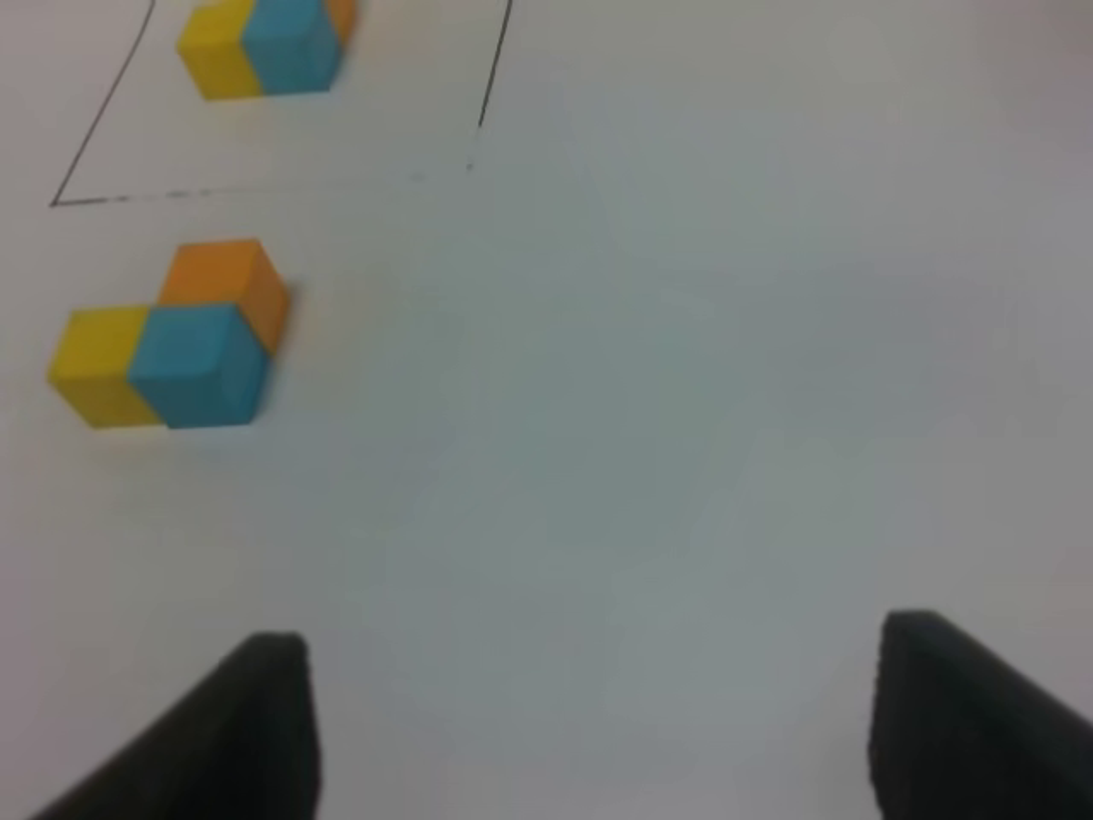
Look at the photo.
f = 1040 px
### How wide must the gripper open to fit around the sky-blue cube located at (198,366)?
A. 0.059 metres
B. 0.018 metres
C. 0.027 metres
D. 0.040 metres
A.

